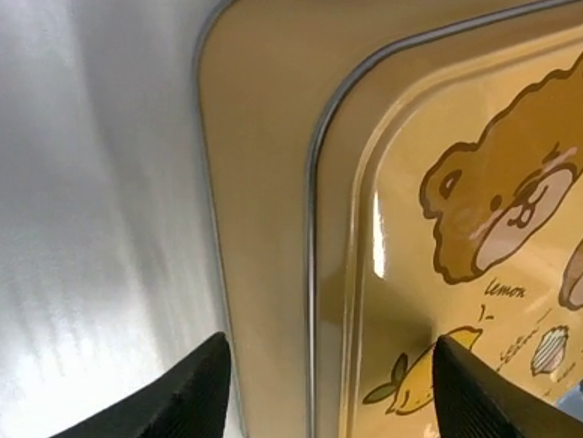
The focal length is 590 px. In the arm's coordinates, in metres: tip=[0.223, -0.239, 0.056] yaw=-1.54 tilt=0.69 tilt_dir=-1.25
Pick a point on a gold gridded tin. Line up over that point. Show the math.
Gold gridded tin: at (463, 143)
Where the gripper would land: (330, 346)
Error right in the picture: about 0.022 m
Error up in the picture: about 0.056 m
Picture right, in the arm's axes = (cos(yaw), sin(yaw)) = (cos(-1.54), sin(-1.54)) = (0.031, -1.000)
Picture up, in the arm's axes = (-sin(yaw), cos(yaw)) = (1.000, 0.031)
Move = error right * picture right + error up * picture up = 0.022 * (0.031, -1.000) + 0.056 * (1.000, 0.031) = (0.057, -0.020) m
Target = tip + move = (0.223, -0.239) + (0.057, -0.020) = (0.280, -0.259) m
Distance to move = sqrt(0.057^2 + (-0.020)^2) = 0.060 m
Already lined up (within 0.02 m)? 0.060 >= 0.02, so no
